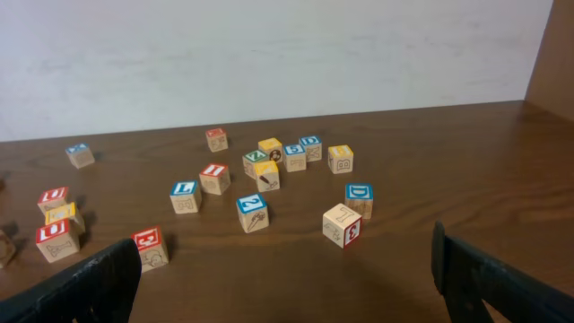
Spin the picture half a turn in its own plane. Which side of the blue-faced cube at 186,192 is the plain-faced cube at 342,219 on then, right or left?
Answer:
left
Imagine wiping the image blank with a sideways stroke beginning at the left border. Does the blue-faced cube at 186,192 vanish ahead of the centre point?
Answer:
yes
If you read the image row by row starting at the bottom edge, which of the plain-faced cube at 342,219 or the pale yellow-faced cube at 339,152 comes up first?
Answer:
the plain-faced cube
